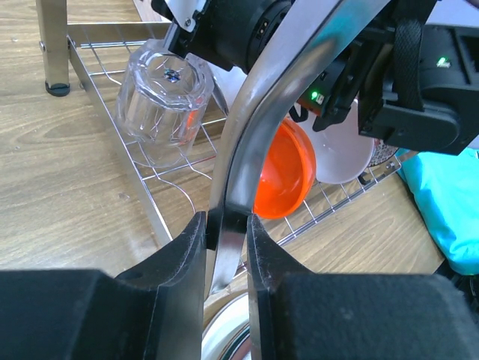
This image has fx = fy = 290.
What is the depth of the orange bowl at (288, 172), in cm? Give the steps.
True span ≈ 9.4 cm
Opposite edges: (271, 218), (304, 131)
Span in the image = √((304 − 271)² + (218 − 131)²) = 93 px
Distance from the camera = focal length × true span / span in the image = 290 × 9.4 / 93 = 29.3 cm
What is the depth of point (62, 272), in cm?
3.5
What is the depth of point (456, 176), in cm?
59.7
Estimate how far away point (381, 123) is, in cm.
18.5
